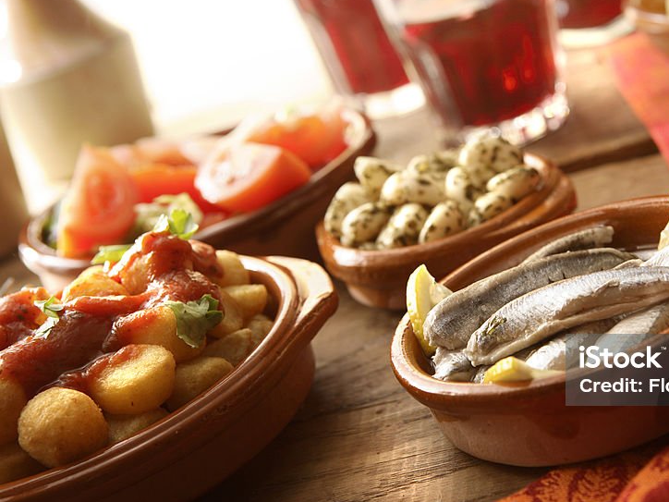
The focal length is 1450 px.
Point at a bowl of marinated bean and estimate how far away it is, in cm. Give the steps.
Pixel: (434, 214)
Endpoints: (321, 252), (561, 171)
Span in pixels = sqrt((561 - 321)**2 + (252 - 171)**2) = 253 px
Real span ~ 10.9 cm
Distance = focal length * real span / span in pixels = 1450 * 10.9 / 253 = 62.5 cm
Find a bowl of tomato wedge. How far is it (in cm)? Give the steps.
Pixel: (209, 184)
Endpoints: (22, 232), (370, 147)
Span in pixels = sqrt((370 - 22)**2 + (232 - 147)**2) = 358 px
Real span ~ 17.5 cm
Distance = focal length * real span / span in pixels = 1450 * 17.5 / 358 = 70.9 cm
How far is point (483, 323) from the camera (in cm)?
51.2
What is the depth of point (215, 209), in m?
0.710
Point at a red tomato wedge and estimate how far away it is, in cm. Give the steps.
Pixel: (249, 177)
Endpoints: (197, 184), (308, 168)
Span in pixels = sqrt((308 - 197)**2 + (184 - 168)**2) = 112 px
Real span ~ 5.3 cm
Distance = focal length * real span / span in pixels = 1450 * 5.3 / 112 = 68.6 cm
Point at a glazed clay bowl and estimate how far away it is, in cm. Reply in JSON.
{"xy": [544, 400], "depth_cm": 47.6}
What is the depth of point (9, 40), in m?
0.867
